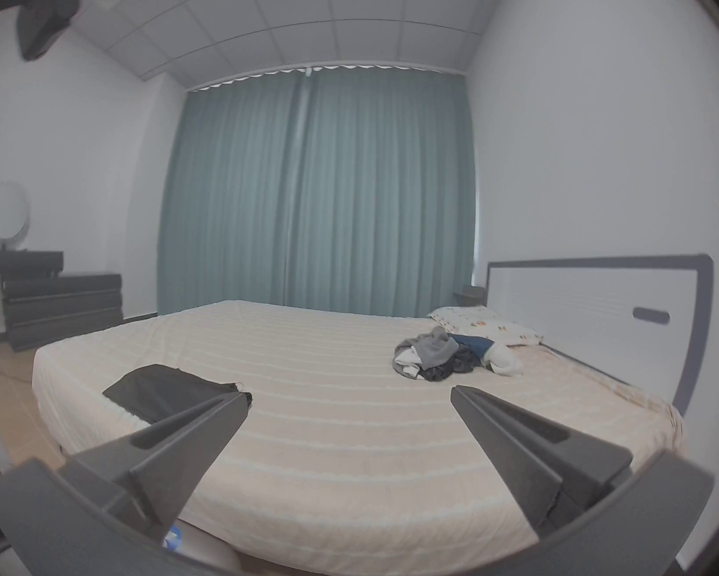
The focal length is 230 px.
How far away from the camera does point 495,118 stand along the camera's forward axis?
138.3cm

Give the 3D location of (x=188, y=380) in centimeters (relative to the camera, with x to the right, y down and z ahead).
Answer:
(-42.8, 23.8, 46.0)

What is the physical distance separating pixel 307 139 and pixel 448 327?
6.575ft

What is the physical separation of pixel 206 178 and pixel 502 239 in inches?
109.03

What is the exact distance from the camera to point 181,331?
817 mm

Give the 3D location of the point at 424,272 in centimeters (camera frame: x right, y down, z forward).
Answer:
(56.8, -13.3, 196.5)

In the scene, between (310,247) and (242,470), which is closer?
(242,470)

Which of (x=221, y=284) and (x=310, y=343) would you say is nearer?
(x=310, y=343)

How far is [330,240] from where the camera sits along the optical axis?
1.96 meters

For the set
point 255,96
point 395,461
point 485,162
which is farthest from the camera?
point 255,96

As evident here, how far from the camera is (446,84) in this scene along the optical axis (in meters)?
1.76

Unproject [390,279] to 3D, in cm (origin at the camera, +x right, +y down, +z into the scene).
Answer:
(27.0, -6.9, 197.4)

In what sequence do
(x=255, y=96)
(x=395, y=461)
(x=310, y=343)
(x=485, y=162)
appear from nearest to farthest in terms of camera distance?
(x=395, y=461) < (x=310, y=343) < (x=485, y=162) < (x=255, y=96)

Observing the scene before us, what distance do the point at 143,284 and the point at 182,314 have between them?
4.949 ft

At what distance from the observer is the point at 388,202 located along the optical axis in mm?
1908

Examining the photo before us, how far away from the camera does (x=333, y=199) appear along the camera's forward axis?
1.92 metres

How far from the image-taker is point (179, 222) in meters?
1.95

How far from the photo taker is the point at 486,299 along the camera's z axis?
161.7 cm

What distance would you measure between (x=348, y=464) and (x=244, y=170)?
2.41 metres

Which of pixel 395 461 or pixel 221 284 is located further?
pixel 221 284

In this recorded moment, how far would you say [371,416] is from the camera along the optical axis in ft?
1.60

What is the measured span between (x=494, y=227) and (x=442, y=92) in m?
1.52

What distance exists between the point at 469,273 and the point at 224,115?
119.02 inches
